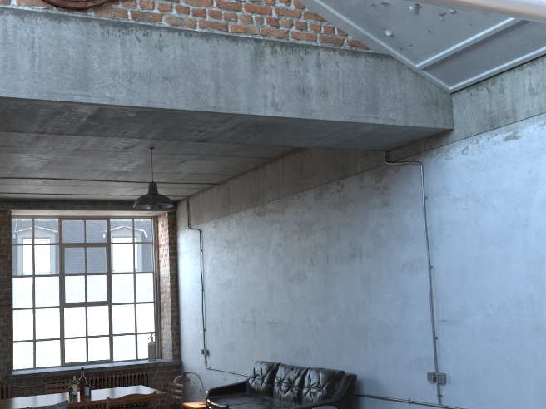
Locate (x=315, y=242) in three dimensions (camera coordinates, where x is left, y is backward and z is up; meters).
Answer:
(-0.54, -9.46, -0.49)

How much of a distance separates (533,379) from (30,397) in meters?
5.67

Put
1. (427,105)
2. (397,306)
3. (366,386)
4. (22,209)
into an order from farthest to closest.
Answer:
(22,209), (366,386), (397,306), (427,105)

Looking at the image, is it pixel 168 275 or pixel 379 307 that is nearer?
pixel 379 307

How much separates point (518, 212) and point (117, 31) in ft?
11.9

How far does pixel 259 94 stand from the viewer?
617 cm

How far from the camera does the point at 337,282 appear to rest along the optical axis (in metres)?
8.96

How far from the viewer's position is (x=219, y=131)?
6677 mm

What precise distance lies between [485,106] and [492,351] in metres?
2.20

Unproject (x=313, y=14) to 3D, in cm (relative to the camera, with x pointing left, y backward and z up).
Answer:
(-36, -665, 171)

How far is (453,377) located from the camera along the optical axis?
23.0 feet

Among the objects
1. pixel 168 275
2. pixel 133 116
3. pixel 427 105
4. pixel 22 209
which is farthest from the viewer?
pixel 168 275

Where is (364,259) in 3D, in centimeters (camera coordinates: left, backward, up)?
(-105, -841, -63)

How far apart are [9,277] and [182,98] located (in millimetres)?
8414

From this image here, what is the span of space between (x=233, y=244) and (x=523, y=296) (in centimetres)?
628

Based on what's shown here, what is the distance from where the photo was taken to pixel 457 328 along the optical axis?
697 centimetres

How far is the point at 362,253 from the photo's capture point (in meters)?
8.47

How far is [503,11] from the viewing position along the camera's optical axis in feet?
10.3

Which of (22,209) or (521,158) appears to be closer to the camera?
(521,158)

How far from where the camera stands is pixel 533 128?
614 cm

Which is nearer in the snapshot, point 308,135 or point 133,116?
point 133,116

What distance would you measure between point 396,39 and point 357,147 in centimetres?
141

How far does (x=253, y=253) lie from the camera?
11167 millimetres
